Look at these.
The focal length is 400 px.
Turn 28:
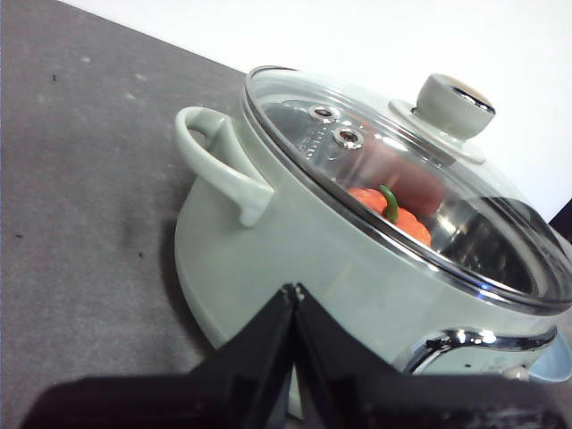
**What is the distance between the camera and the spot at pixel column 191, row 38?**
28.1in

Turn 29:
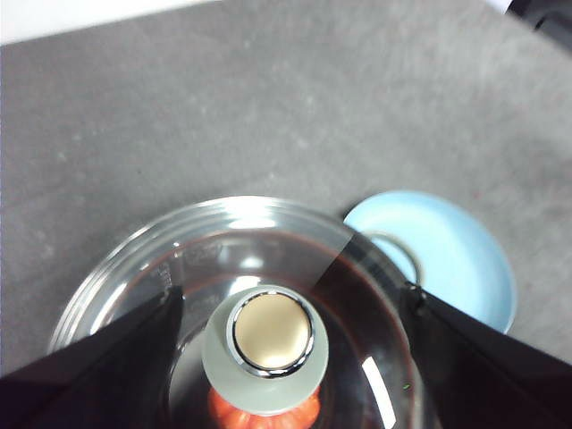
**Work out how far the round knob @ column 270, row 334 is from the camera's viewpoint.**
8.1in

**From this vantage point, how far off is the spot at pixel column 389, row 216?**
19.5in

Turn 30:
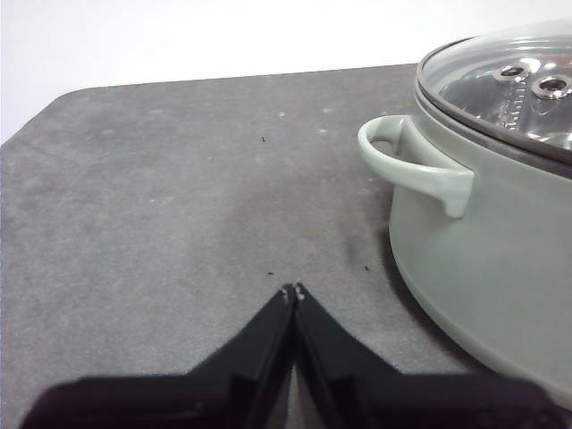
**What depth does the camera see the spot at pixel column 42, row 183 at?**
17.4in

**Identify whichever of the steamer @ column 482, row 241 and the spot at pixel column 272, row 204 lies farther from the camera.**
the spot at pixel column 272, row 204

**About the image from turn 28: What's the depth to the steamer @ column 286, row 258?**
7.5in

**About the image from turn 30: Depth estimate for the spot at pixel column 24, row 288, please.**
12.1in

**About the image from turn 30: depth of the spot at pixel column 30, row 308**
11.5in

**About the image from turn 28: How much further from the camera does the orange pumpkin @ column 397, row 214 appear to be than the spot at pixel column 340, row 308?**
4.2in

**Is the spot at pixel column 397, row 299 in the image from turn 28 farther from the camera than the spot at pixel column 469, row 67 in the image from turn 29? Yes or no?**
no

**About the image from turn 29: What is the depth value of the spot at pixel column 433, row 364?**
4.3in

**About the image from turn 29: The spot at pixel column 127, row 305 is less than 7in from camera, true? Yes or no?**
no

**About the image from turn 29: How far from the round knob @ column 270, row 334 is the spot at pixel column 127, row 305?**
4.7in

